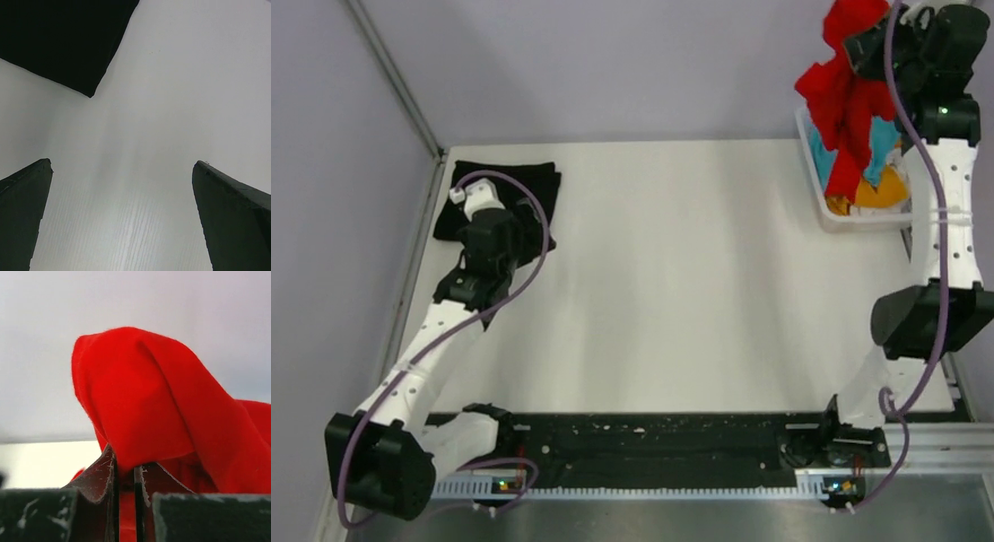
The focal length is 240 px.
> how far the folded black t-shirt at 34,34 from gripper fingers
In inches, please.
It measures 9.9 in.
